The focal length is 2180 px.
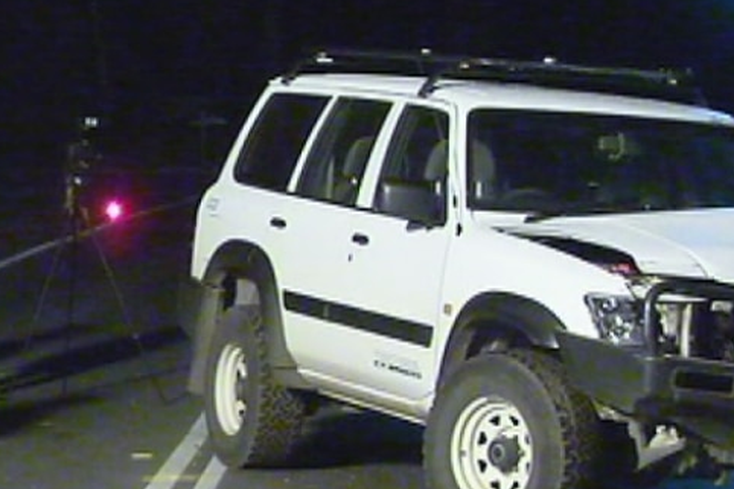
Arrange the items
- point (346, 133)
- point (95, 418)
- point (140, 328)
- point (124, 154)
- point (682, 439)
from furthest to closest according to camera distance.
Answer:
point (124, 154)
point (140, 328)
point (95, 418)
point (346, 133)
point (682, 439)

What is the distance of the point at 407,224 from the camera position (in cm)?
1013

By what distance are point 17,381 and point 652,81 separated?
5486 mm

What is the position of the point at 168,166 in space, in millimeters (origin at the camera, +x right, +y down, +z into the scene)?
(-3916, -1530, 43035)

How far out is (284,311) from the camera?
11.1 metres

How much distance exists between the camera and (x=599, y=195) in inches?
403

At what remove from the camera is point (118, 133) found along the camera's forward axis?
4736 centimetres

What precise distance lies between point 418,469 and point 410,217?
6.79ft

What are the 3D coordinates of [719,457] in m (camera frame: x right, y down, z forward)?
(1.45, 0.88, 8.96)

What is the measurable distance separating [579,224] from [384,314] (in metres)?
1.22

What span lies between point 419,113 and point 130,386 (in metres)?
4.75

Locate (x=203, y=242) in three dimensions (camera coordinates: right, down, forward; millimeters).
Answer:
(-901, -8, 12010)

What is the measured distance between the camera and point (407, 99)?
1062 centimetres

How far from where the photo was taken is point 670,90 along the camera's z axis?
1130 cm

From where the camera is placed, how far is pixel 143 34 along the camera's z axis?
180 ft

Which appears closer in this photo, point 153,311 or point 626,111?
point 626,111

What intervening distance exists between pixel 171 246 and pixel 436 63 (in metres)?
15.9

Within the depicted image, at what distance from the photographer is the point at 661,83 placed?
11.3m

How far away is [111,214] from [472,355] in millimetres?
6281

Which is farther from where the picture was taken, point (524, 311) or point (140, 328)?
point (140, 328)

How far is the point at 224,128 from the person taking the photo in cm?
4777

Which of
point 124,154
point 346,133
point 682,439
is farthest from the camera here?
point 124,154
